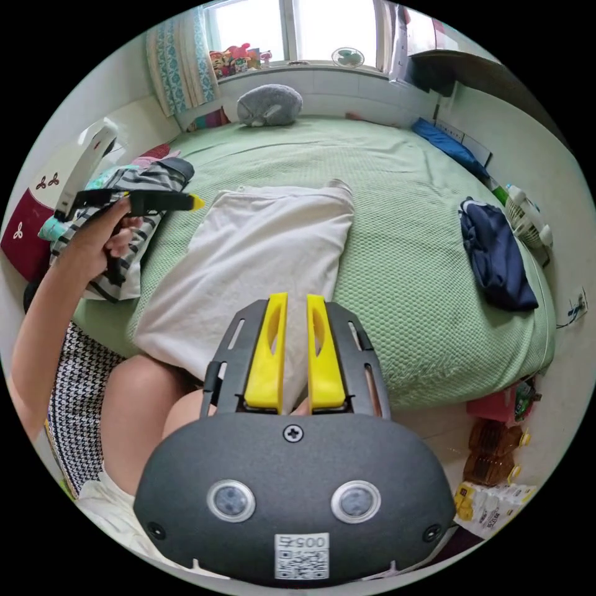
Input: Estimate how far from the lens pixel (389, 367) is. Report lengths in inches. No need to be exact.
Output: 8 in.
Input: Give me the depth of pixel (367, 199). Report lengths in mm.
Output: 331 mm.
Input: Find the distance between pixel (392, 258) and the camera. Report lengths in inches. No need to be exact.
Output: 11 in.
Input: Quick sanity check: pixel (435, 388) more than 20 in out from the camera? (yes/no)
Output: No.
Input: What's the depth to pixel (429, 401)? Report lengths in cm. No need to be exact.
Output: 22 cm.
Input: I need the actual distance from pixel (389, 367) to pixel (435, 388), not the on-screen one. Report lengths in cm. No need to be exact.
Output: 11 cm.
